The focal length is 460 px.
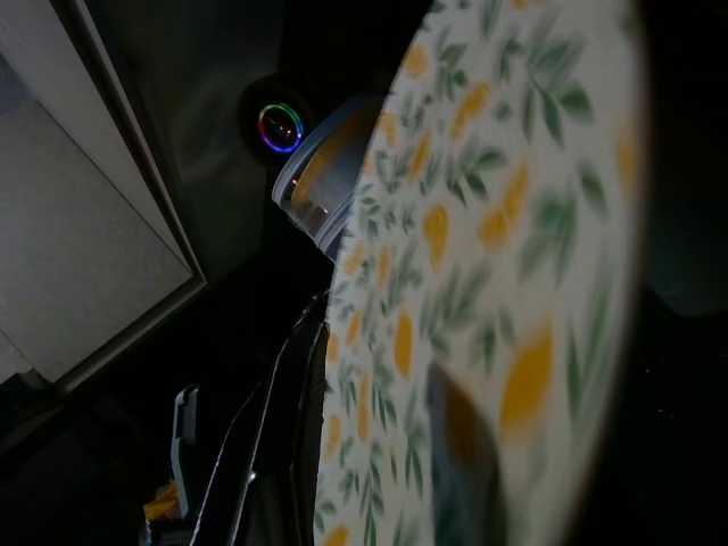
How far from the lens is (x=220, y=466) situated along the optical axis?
0.07 meters

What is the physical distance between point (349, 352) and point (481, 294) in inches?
3.77

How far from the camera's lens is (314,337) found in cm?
9.5

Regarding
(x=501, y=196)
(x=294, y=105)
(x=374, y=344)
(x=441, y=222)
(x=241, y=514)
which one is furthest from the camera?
(x=294, y=105)

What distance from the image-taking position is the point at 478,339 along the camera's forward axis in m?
0.10

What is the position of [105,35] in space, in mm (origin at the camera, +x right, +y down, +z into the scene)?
(-203, -180, 362)

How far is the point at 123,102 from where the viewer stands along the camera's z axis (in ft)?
1.43

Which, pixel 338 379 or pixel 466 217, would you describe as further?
pixel 338 379

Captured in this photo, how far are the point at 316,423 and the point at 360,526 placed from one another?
83mm

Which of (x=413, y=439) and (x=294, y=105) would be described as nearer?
(x=413, y=439)

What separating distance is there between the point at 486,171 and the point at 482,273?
0.03 meters

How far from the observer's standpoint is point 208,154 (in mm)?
655

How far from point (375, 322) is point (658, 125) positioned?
0.31m

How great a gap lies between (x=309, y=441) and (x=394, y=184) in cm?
12.6

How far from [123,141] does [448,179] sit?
495 mm

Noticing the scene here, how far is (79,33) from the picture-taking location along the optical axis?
360mm

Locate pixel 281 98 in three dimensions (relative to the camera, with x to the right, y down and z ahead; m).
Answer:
(-0.089, -0.183, 0.507)

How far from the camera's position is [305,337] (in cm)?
9.6

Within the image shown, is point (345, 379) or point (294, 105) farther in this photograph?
point (294, 105)

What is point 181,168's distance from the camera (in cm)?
63.3

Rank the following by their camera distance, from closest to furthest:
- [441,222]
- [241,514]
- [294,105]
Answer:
[241,514], [441,222], [294,105]

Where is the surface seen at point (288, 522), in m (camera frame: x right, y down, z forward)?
(-0.011, 0.037, 0.066)

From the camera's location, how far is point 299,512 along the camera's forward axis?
0.223 feet
